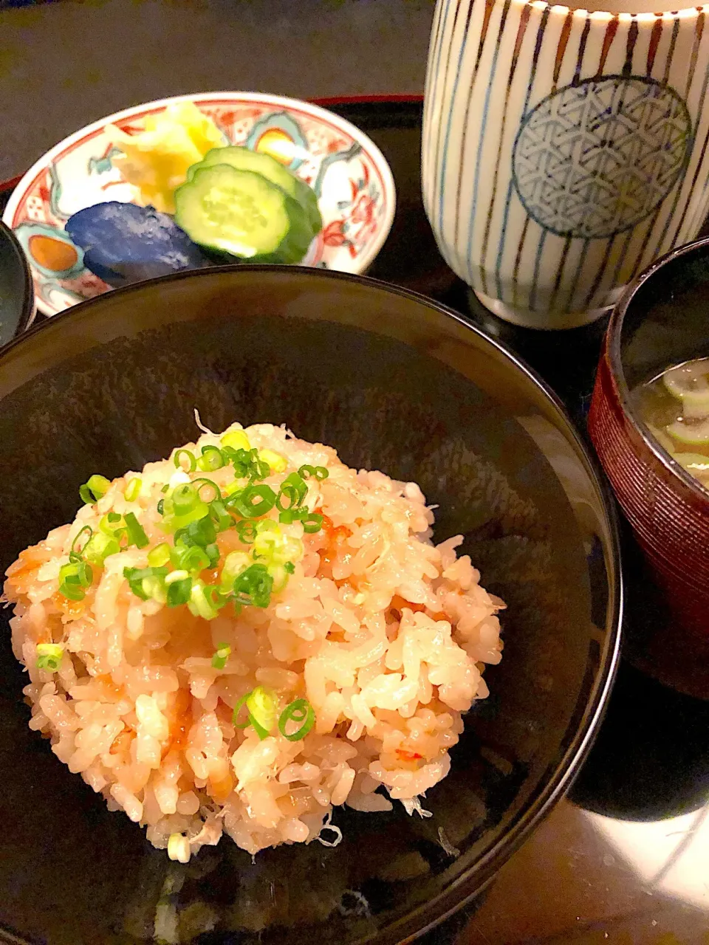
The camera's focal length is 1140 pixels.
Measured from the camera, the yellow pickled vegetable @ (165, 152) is 36.2 centimeters away.
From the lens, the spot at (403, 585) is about 23.9 centimeters away.
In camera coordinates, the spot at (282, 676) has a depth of 22.7 centimeters.
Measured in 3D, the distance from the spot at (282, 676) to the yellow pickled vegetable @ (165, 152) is 20.2 centimeters.
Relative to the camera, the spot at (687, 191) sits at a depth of 27.1 centimeters.
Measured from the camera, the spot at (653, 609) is 26.2 centimeters away.
